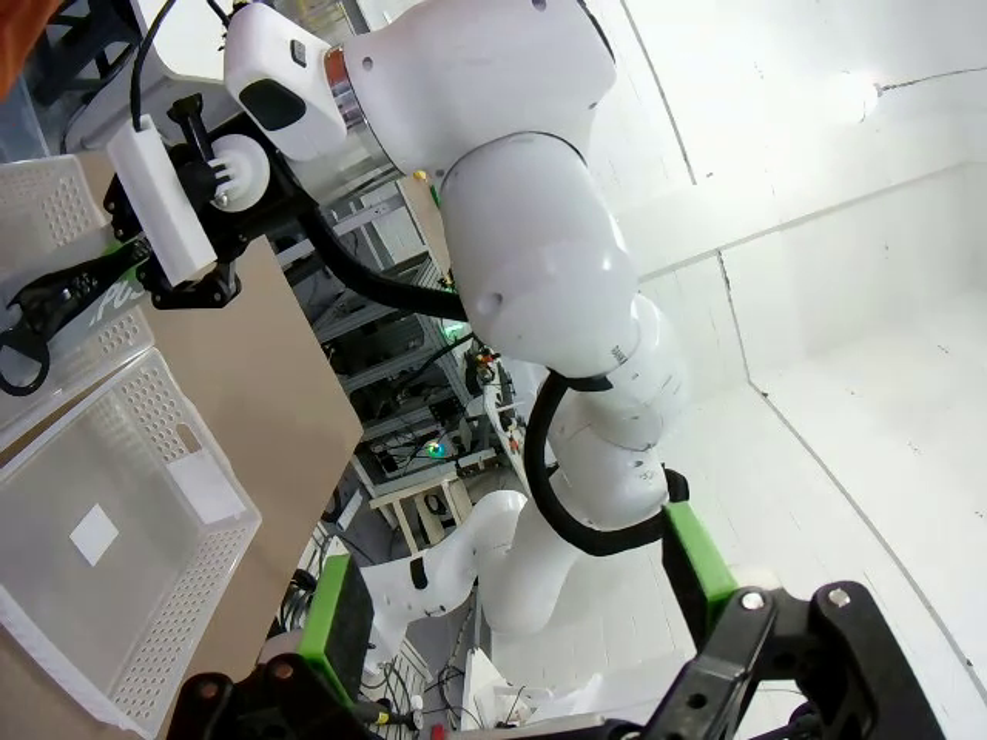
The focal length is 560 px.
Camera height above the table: 17.3 inches
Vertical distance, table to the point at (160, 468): 0.0 inches
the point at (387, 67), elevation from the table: 15.7 inches
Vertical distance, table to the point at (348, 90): 14.9 inches
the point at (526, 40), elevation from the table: 18.4 inches
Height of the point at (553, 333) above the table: 16.9 inches
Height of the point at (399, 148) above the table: 15.3 inches
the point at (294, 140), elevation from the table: 13.6 inches
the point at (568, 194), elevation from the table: 18.1 inches
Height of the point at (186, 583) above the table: 0.9 inches
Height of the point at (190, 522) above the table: 0.0 inches
